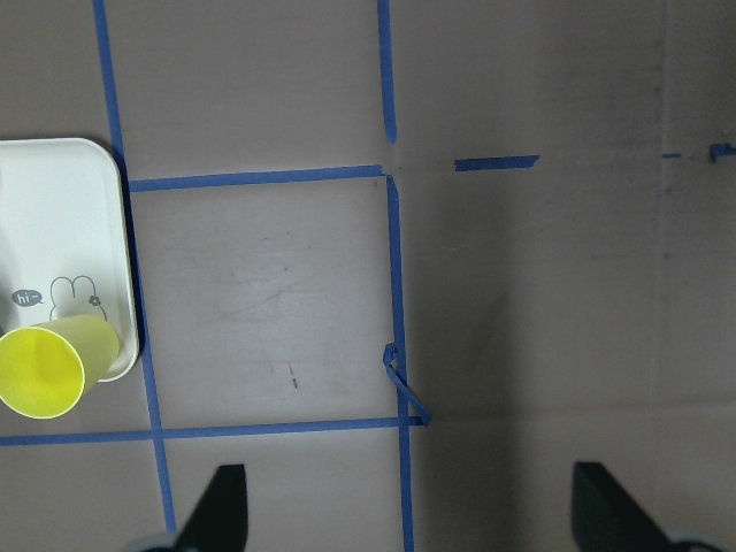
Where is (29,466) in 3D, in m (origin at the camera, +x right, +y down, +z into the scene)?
(-0.343, 0.191, 0.529)

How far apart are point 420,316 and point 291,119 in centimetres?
21.2

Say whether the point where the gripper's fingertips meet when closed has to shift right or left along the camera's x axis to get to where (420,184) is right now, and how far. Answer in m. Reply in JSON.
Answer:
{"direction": "right", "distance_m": 0.031}

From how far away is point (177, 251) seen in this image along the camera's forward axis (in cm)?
48.7

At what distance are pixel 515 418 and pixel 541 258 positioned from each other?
0.157 m

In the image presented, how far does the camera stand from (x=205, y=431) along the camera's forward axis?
1.707 feet

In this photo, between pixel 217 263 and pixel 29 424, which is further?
pixel 29 424

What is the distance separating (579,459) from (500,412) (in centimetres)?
9.3

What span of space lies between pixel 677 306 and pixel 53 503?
0.641 m

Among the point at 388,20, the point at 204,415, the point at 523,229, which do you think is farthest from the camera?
the point at 204,415

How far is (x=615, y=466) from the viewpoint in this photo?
1.715 feet

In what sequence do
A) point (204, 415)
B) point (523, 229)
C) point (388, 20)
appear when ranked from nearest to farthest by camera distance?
point (388, 20)
point (523, 229)
point (204, 415)

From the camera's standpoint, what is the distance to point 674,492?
527 millimetres

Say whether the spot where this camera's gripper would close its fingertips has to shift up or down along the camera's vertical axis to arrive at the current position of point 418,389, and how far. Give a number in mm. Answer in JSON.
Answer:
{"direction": "down", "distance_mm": 51}

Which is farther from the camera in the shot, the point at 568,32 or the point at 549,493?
the point at 549,493

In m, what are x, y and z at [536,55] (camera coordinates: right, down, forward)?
(0.139, -0.187, 0.453)

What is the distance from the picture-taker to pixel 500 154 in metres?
0.468

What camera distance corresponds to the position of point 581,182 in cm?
47.2

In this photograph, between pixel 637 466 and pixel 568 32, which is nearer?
pixel 568 32

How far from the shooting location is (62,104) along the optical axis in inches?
18.27

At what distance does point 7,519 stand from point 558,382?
572 millimetres

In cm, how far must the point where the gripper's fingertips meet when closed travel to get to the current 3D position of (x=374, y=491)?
40.2

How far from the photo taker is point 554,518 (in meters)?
0.534

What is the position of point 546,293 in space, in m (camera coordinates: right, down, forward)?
(0.161, 0.017, 0.491)

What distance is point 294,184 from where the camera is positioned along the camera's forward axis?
0.475 meters

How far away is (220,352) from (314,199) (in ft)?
0.562

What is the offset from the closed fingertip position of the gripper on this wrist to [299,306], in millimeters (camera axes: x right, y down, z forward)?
(-80, -30, 336)
